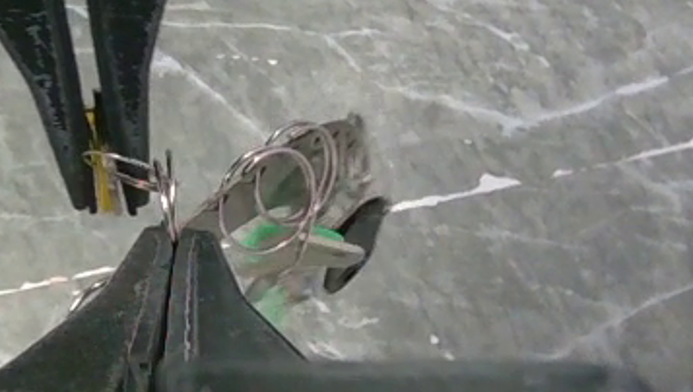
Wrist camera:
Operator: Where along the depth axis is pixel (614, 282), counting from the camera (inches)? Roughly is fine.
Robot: Approx. 18 inches.
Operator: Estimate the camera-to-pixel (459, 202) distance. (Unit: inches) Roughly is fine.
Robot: Approx. 18 inches.
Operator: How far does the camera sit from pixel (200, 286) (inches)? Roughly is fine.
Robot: Approx. 4 inches.
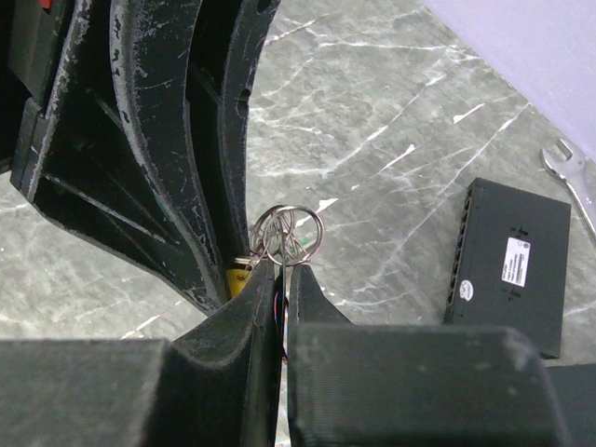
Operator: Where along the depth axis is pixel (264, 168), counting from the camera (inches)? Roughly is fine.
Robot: Approx. 18 inches.
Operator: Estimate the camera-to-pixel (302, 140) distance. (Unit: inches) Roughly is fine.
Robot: Approx. 18 inches.
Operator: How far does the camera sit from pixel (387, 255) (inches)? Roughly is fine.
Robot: Approx. 16 inches.
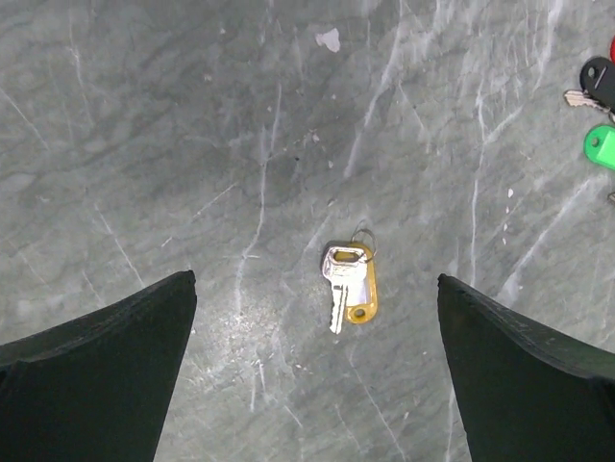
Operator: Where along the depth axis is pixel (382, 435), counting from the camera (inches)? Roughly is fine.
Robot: Approx. 11 inches.
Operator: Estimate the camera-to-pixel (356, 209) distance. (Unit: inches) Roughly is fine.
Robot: Approx. 9 inches.
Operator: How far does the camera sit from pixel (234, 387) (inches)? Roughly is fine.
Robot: Approx. 10 inches.
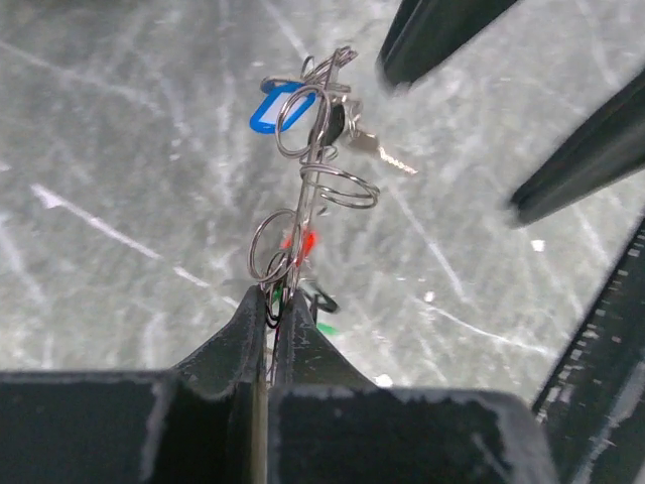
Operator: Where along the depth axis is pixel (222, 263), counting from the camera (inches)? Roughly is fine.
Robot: Approx. 13 inches.
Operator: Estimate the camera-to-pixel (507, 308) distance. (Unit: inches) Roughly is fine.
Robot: Approx. 15 inches.
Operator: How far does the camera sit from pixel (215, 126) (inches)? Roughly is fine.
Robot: Approx. 13 inches.
